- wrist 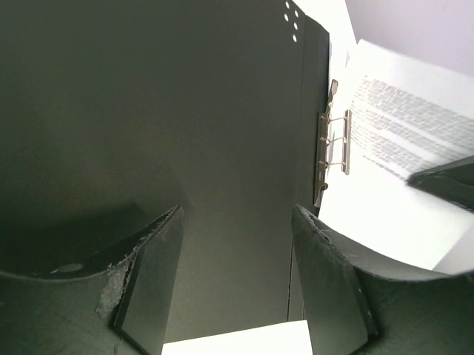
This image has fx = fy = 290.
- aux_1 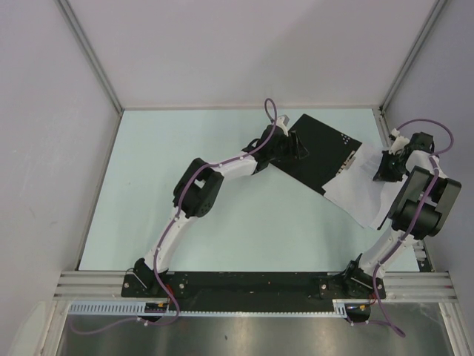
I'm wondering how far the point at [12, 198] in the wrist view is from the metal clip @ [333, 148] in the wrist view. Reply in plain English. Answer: ~0.273 m
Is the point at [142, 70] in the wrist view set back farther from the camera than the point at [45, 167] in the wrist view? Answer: Yep
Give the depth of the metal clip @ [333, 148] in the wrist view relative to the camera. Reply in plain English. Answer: Looks like 0.308 m.
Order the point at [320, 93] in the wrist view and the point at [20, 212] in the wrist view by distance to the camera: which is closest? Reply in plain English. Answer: That's the point at [20, 212] in the wrist view.
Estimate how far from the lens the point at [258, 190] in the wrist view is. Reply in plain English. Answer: I'd say 0.230 m.
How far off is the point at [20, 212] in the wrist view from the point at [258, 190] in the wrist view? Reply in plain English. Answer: It comes to 0.153 m.
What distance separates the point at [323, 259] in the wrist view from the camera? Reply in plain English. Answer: Around 0.095 m.
